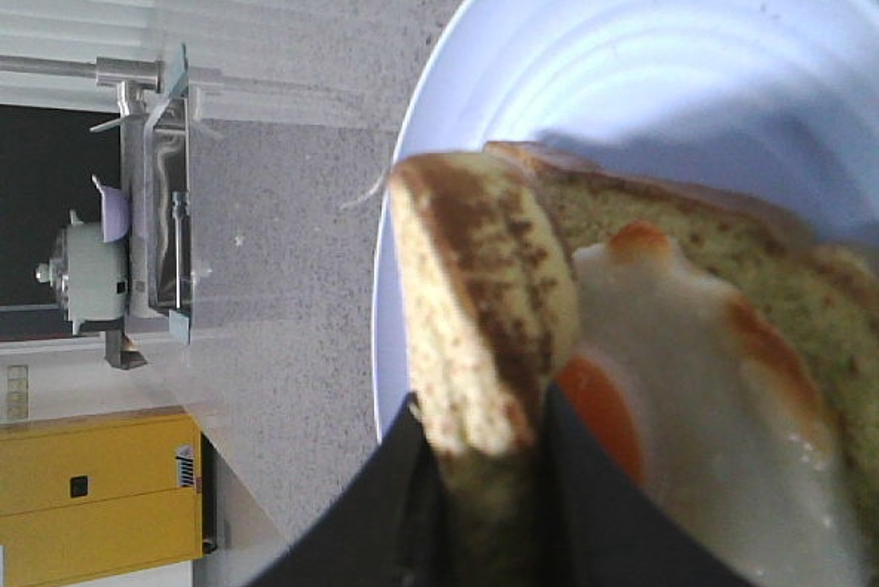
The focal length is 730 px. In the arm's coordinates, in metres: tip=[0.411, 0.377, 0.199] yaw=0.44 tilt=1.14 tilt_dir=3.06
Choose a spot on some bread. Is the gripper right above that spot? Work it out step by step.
Bread: pixel (490, 293)
Going straight down, the gripper lands at: (663, 426)
Gap right in the picture: about 0.023 m, ignoring height (the point only appears left of the landing spot because of the viewpoint)
Gap up in the picture: about 0.022 m
Picture right, in the arm's axes = (cos(yaw), sin(yaw)) = (cos(0.44), sin(0.44)) = (0.905, 0.426)
Picture up, in the arm's axes = (-sin(yaw), cos(yaw)) = (-0.426, 0.905)
Move = gap right * picture right + gap up * picture up = 0.023 * (0.905, 0.426) + 0.022 * (-0.426, 0.905) = (0.011, 0.030) m
New position = tip + move = (0.411, 0.377) + (0.011, 0.030) = (0.422, 0.407) m
Length of the move = sqrt(0.011^2 + 0.030^2) = 0.032 m
Lined up (within 0.02 m)? 0.032 >= 0.02, so no
